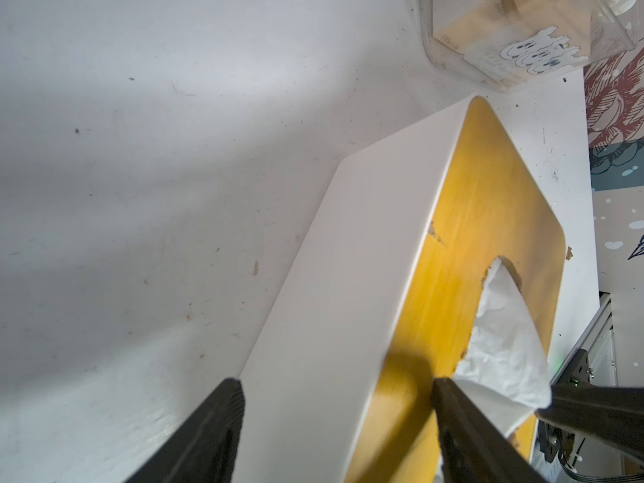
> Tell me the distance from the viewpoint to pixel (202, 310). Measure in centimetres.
14.4
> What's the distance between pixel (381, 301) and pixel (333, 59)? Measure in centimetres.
16.5
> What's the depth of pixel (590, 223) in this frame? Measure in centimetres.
49.5
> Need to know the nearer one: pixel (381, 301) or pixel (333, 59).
pixel (381, 301)
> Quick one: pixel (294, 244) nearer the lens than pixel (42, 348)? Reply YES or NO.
NO.
